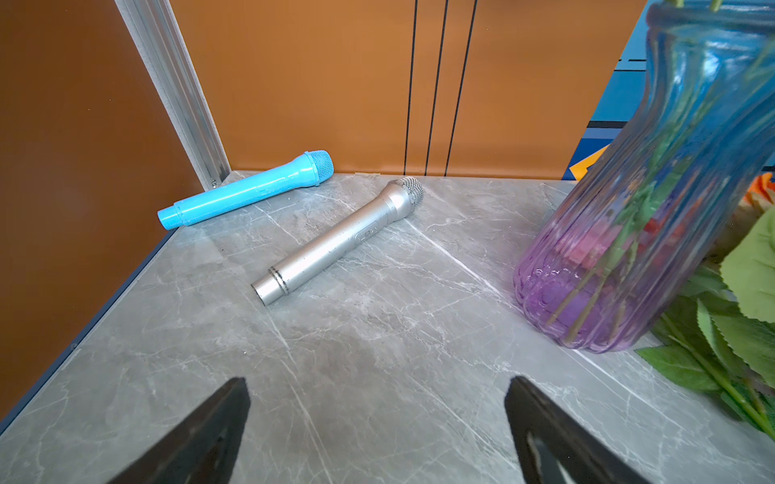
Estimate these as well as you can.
Looking at the image, does the thin green stem located at (x=676, y=335) sit to the right of the end effector?
=> yes
How much further along its pointing direction must the tool tip go to reach the level of the thin green stem located at (x=676, y=335)? Use a full sentence.
=> Measured along the approach axis, the fingertips are short of the thin green stem located at (x=676, y=335) by 4.2 inches.
